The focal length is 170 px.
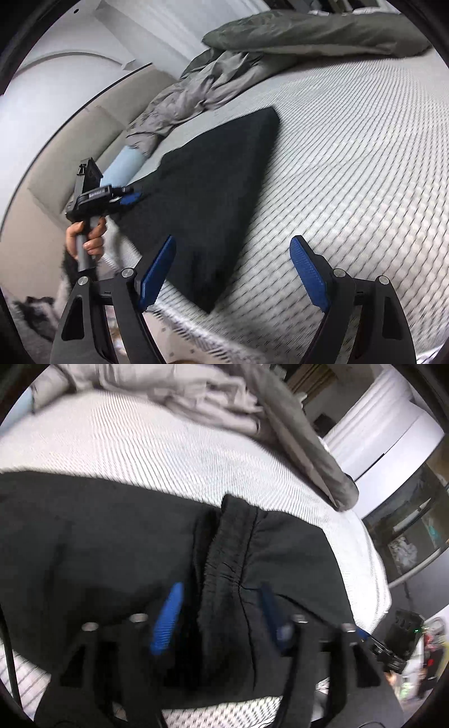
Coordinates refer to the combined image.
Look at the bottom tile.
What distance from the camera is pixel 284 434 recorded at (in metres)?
0.51

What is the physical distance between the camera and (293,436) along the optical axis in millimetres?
505

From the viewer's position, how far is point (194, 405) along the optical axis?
41.4 centimetres

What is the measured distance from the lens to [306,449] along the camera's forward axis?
0.51m
